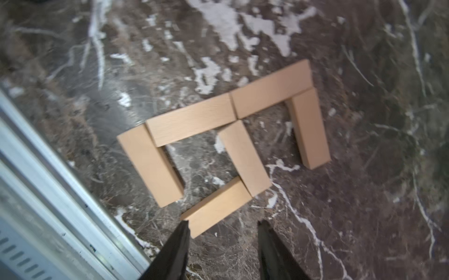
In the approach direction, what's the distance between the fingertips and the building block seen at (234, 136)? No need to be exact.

4 in.

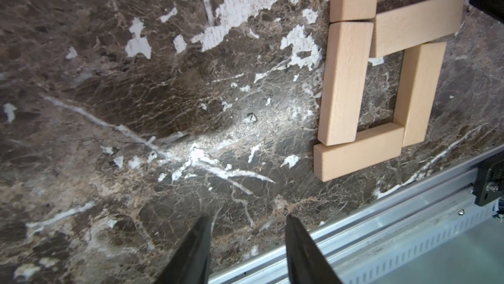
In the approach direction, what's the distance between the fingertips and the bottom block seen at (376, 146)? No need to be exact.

3 in.

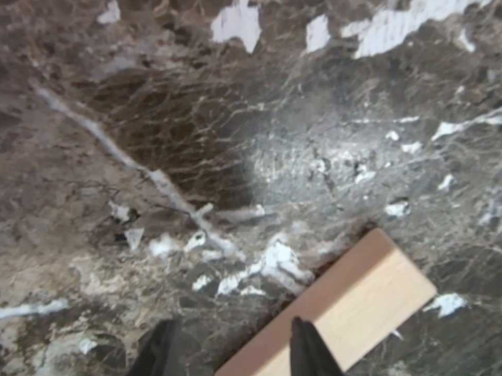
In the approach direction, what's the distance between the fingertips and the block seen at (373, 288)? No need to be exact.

1 in.

